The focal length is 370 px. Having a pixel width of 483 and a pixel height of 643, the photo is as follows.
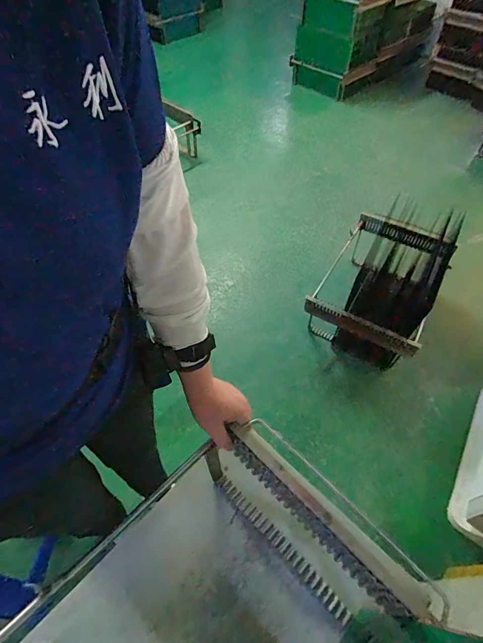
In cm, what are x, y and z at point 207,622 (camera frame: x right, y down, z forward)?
(-5.7, 50.4, 61.9)

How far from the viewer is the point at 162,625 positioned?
2.011 ft

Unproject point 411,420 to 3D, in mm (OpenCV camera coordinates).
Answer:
(629, 366, 1374)

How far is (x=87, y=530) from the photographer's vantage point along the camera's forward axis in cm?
51.9

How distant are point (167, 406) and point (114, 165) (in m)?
0.562

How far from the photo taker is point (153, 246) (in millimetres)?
369

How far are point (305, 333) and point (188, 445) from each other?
0.979 m

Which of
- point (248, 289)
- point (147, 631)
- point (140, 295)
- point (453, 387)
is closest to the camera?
point (140, 295)

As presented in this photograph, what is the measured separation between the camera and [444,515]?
1162 millimetres

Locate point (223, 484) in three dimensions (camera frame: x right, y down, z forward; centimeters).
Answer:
(-3.4, 31.8, 72.4)

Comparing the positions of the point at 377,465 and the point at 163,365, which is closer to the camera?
the point at 163,365

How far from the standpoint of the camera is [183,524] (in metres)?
0.691

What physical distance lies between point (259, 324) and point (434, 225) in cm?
83.5

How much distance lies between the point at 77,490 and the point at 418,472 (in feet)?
3.725

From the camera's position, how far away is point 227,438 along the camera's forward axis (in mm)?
573

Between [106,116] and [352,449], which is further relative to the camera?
[352,449]

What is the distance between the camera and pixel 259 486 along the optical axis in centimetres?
71.0

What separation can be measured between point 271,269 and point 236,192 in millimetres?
617

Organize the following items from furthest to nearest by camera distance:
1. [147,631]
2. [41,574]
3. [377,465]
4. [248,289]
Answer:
[248,289] → [377,465] → [147,631] → [41,574]

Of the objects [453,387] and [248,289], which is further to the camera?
[248,289]

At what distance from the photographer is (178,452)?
70.7 cm

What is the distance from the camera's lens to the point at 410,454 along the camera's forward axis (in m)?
1.295

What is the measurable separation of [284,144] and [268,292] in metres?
1.464
